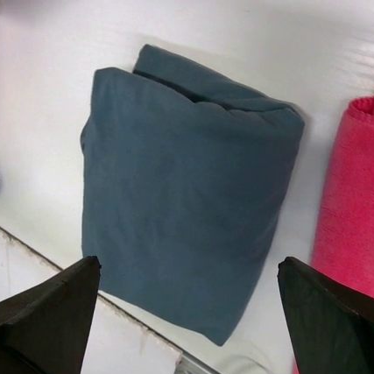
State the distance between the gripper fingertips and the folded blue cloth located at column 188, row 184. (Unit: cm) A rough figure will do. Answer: 10
